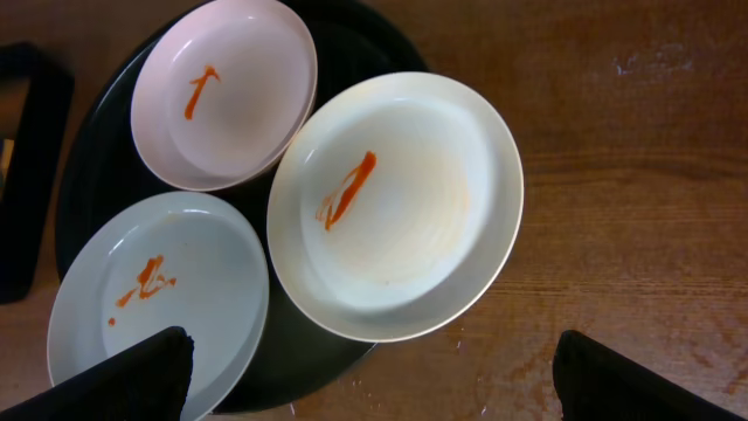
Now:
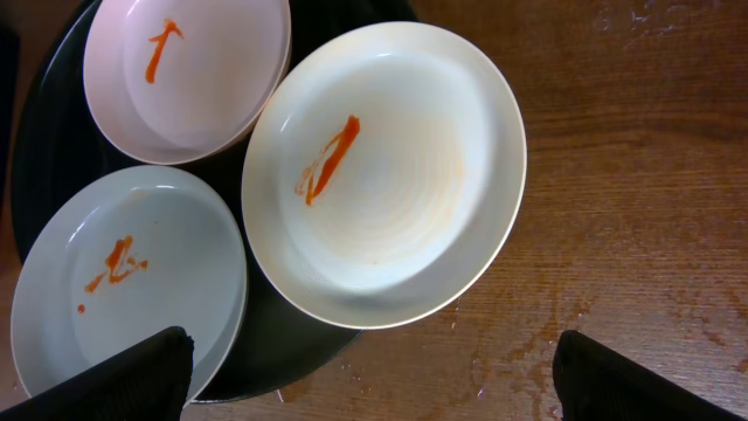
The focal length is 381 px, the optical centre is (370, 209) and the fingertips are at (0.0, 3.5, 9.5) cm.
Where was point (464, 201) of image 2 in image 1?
[469, 228]
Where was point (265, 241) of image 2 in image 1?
[287, 261]
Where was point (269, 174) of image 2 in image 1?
[293, 202]
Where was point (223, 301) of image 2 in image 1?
[244, 317]
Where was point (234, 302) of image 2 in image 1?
[255, 318]
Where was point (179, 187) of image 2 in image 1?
[210, 212]
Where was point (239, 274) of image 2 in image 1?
[260, 293]
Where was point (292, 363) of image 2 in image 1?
[305, 376]
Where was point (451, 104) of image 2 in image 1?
[457, 143]
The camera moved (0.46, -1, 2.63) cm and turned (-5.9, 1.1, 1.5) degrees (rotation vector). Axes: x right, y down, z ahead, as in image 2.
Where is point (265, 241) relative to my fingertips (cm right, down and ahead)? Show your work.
Match in image 1: (287, 261)
Lens distortion: small
With the camera's turn undone = (287, 261) rotated by (5.9, -1.1, -1.5) degrees = (281, 224)
Shift in y = 224 − 241 = -17 px
Pixels from centre = 224 − 209 = 15 px
Depth = (focal length × move down − pixels from centre × move ahead) / shift = (381 × (-1) − 15 × 2.63) / (-17) = (-381 − 39.45) / (-17) = -420.45 / (-17) = 24.7 cm
Right of the camera = (x − centre x) × depth / focal length = (265 − 370) × 24.7 / 381 = -6.8 cm
Down from the camera = (y − centre y) × depth / focal length = (241 − 209) × 24.7 / 381 = 2.1 cm
From the fingertips = (right, down, depth) − fingertips = (-6.8, 2.1, 24.7) − (0.0, 3.5, 9.5) = (-6.8, -1.4, 15.2) cm
Would closing now pinch that exact spot? no
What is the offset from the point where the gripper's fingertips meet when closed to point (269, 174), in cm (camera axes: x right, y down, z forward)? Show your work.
Match in image 1: (293, 202)
Lens distortion: small, but the point shifts too little to triangulate reliably
Depth by eye ≈ 26.7 cm
Right of the camera = (x − centre x) × depth / focal length = (269 − 370) × 26.7 / 381 = -7.1 cm
Down from the camera = (y − centre y) × depth / focal length = (174 − 209) × 26.7 / 381 = -2.5 cm
From the fingertips = (right, down, depth) − fingertips = (-7.1, -2.5, 26.7) − (0.0, 3.5, 9.5) = (-7.1, -6.0, 17.2) cm
Would closing now pinch that exact spot? no
